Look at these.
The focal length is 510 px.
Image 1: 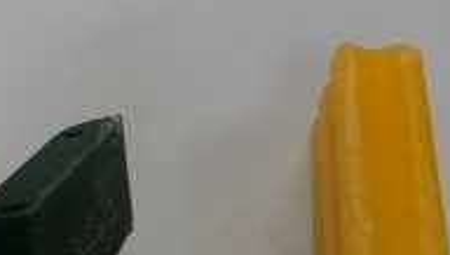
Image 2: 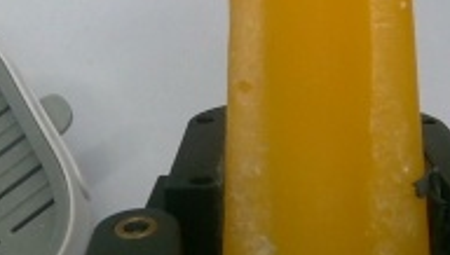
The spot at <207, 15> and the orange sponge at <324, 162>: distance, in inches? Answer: The vector from the spot at <207, 15> to the orange sponge at <324, 162> has a length of 9.2 inches.
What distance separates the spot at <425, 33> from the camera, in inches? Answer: Along the camera's viewing axis, the spot at <425, 33> is 11.4 inches out.
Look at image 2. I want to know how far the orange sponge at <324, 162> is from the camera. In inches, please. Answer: Measured from the camera, the orange sponge at <324, 162> is 3.1 inches away.
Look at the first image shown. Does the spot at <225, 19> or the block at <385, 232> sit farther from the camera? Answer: Given the spot at <225, 19> and the block at <385, 232>, the farther one from the lens is the spot at <225, 19>.
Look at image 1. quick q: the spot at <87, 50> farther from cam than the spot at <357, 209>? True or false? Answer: true
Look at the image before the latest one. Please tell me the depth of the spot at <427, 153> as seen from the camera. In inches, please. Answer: Relative to the camera, the spot at <427, 153> sits at a depth of 5.8 inches.
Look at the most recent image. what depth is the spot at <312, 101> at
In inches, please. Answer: From where the picture was taken, the spot at <312, 101> is about 3.2 inches away.
